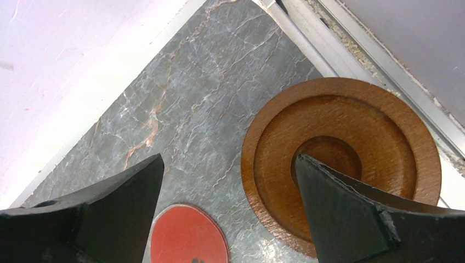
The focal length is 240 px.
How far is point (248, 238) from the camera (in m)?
0.172
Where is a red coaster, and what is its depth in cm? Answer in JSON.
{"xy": [188, 236], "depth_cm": 19.4}
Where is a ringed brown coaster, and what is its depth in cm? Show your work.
Location: (334, 119)
Endpoints: (247, 196), (420, 120)
Apparent size = sqrt((420 - 247)^2 + (196 - 120)^2) = 189 px
True size ≈ 10.4 cm
Distance = focal length * true size / apparent size = 240 * 10.4 / 189 = 13.2 cm
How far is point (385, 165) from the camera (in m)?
0.130
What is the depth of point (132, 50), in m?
0.236
